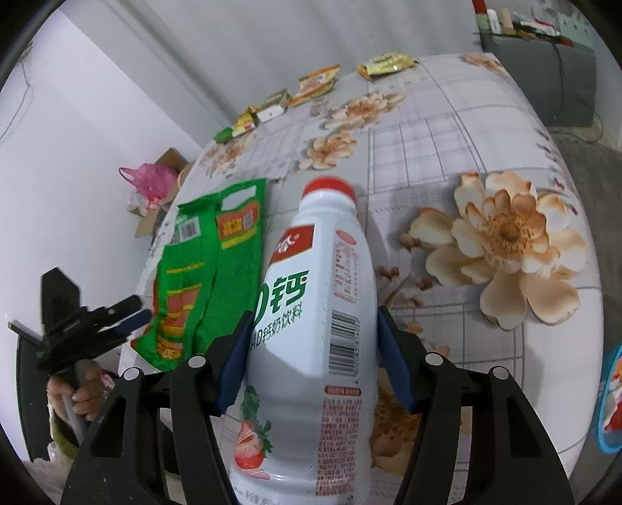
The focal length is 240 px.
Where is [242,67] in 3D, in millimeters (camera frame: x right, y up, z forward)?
(-338, 855, 793)

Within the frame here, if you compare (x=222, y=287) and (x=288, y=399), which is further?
(x=222, y=287)

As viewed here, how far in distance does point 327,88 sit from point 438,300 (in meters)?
0.386

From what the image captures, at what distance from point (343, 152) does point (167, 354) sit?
0.284 metres

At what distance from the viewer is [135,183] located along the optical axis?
1036 millimetres

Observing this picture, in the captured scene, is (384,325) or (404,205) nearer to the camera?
(384,325)

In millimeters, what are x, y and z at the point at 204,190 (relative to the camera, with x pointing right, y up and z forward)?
(-208, 121, 395)

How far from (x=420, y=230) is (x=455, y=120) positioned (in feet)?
0.448

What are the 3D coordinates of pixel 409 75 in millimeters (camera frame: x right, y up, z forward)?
(138, 268, 262)

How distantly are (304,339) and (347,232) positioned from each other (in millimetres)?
62

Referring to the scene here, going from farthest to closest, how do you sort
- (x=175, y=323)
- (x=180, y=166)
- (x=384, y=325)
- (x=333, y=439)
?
(x=180, y=166) > (x=175, y=323) > (x=384, y=325) > (x=333, y=439)

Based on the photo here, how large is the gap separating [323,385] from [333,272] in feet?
0.157

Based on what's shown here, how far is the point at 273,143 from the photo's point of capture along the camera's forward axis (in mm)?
338

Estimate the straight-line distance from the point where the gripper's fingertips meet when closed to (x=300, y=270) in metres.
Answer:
0.039

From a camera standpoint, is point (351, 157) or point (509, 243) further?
point (351, 157)

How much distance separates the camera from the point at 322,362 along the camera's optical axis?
0.082 meters

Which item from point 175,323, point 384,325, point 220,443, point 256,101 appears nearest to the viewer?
point 384,325

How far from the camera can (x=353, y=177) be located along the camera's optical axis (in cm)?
21.0

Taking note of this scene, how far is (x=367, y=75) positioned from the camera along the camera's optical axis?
0.982ft

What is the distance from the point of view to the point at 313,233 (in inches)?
4.67

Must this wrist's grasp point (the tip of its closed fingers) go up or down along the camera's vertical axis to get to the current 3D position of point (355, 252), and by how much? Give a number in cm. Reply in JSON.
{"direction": "up", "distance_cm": 3.8}

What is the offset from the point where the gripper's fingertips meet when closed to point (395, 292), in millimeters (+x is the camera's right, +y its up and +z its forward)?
(47, 14, 12)

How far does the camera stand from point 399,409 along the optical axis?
0.105 metres

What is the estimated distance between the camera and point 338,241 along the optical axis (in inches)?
4.62

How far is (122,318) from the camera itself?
0.619 ft

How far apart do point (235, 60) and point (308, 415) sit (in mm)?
1218

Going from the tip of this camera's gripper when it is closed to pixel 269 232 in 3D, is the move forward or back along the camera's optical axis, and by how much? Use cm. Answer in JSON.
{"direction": "forward", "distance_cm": 10.1}
